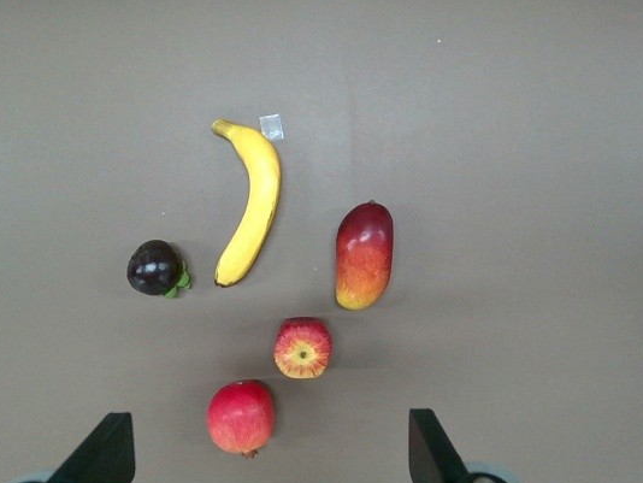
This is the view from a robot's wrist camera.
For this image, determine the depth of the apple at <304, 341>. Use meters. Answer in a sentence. From the lens, the apple at <304, 341> is about 0.504 meters away.
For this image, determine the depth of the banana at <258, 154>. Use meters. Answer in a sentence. From the lens, the banana at <258, 154> is about 0.516 meters away.
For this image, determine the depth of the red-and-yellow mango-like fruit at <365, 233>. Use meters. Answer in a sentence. From the lens, the red-and-yellow mango-like fruit at <365, 233> is about 0.497 meters away.
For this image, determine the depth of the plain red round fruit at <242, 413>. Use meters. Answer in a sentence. From the lens, the plain red round fruit at <242, 413> is about 0.515 meters away.
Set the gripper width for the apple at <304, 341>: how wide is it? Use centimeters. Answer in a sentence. A grasp on the apple at <304, 341> requires a jaw opening of about 6.1 centimeters.
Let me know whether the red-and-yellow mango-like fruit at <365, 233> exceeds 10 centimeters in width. no
